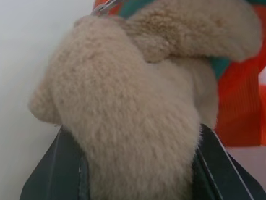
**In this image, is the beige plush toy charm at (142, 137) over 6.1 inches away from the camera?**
No.

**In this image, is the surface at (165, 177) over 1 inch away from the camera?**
Yes.

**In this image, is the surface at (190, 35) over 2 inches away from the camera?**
Yes.

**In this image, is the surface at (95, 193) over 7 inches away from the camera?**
No.

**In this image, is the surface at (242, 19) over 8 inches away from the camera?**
No.

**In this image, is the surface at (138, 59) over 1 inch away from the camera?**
Yes.

